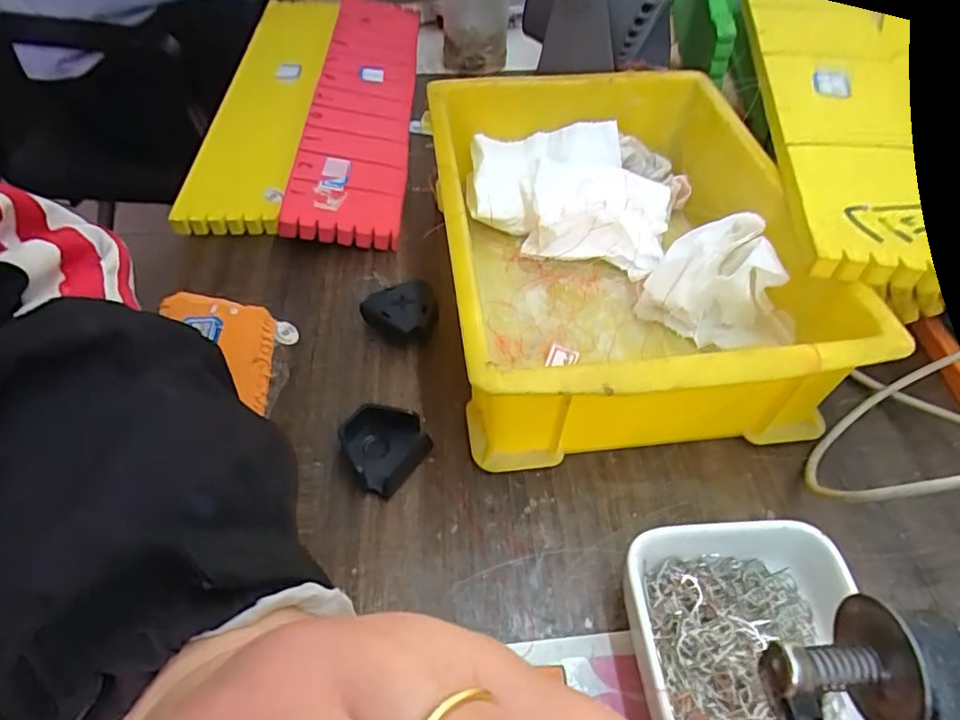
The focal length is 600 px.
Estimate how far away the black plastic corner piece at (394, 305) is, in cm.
33.0
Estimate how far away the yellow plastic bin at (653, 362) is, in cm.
33.0
